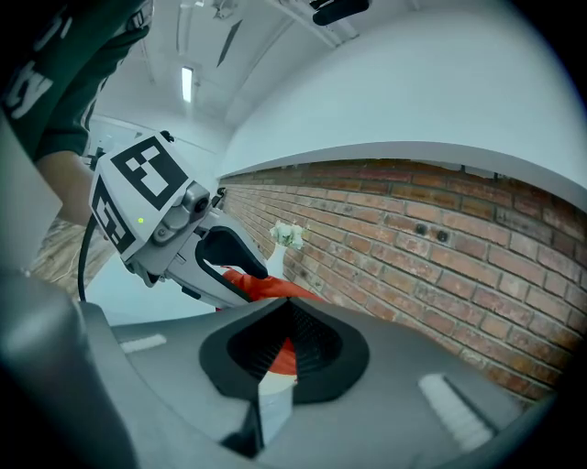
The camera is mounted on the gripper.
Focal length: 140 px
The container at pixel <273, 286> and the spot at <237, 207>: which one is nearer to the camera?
The container at pixel <273, 286> is nearer the lens.
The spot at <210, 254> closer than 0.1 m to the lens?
No.
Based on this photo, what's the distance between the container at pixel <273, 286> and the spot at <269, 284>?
Around 10 mm, point to point.
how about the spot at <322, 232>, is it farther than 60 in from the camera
No.
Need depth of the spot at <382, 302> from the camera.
389 mm.
